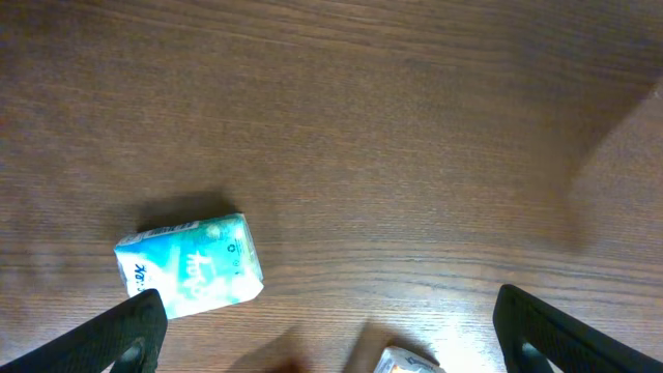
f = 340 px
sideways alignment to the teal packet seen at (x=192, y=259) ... left: 0.08 metres
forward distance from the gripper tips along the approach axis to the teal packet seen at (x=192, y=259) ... 0.09 metres
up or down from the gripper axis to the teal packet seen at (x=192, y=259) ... down
